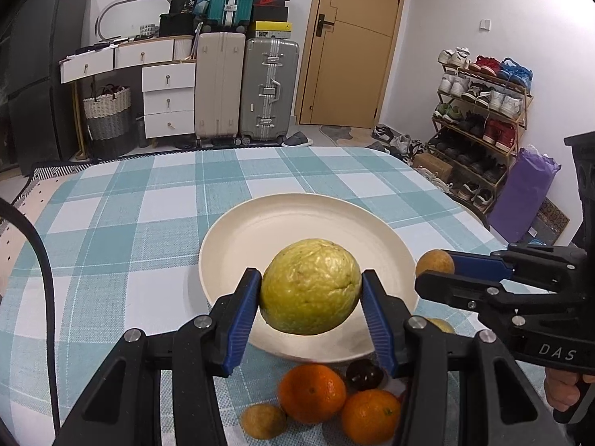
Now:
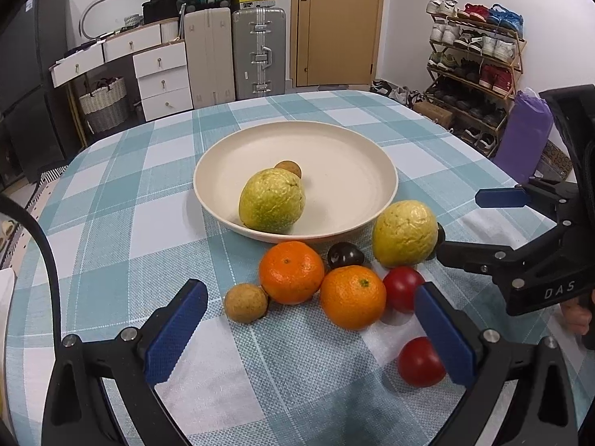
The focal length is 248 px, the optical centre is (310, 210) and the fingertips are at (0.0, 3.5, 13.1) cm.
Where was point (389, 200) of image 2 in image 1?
[412, 308]
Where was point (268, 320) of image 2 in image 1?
[285, 435]
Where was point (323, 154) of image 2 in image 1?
[338, 234]
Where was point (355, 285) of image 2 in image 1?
[379, 414]
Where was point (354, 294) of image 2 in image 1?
[378, 422]
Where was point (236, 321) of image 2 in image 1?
[254, 438]
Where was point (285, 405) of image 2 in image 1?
out of view
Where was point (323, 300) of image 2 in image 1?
[345, 423]
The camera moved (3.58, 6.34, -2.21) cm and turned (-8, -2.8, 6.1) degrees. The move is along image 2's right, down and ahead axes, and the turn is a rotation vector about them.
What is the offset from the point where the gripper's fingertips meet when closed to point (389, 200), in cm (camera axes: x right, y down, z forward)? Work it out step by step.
In image 1: (412, 308)
Lens distortion: too large to triangulate
Estimated depth ≈ 22.8 cm
Right of the camera ≈ 7.6 cm
Down from the camera ≈ -0.9 cm
From the fingertips = (right, down, depth) − fingertips = (7.6, -0.9, 22.8) − (0.0, 3.5, 13.1) = (7.6, -4.4, 9.7) cm
Is that point where the fingertips would close? no
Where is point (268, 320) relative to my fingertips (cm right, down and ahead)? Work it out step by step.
In image 1: (285, 435)
Lens distortion: too large to triangulate
Estimated depth ≈ 16.9 cm
Right of the camera ≈ -3.1 cm
Down from the camera ≈ 8.2 cm
From the fingertips = (right, down, depth) − fingertips = (-3.1, 8.2, 16.9) − (0.0, 3.5, 13.1) = (-3.1, 4.7, 3.8) cm
Is that point where the fingertips would close? no
